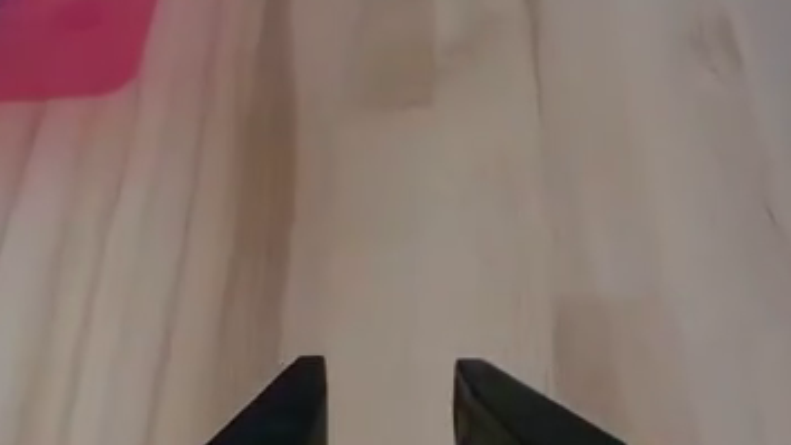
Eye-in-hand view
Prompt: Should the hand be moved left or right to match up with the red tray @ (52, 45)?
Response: left

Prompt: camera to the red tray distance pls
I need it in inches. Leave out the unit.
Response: 13.8

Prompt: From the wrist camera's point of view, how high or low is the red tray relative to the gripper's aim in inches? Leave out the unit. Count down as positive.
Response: -1.6

